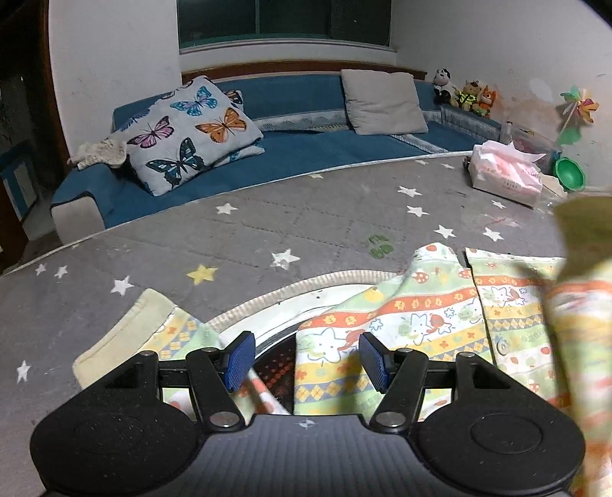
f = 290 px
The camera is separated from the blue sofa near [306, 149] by 52 inches.
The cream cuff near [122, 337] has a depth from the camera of 7 inches.
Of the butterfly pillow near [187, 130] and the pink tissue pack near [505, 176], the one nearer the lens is the pink tissue pack.
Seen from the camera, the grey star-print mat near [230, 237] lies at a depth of 11 inches.
